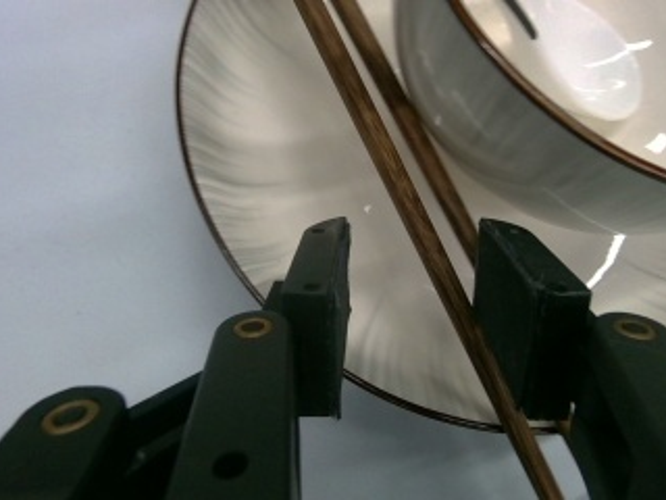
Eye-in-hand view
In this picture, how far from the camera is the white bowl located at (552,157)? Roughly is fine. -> 0.08 m.
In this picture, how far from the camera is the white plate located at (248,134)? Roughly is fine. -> 0.14 m.
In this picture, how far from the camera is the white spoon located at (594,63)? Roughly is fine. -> 0.14 m.
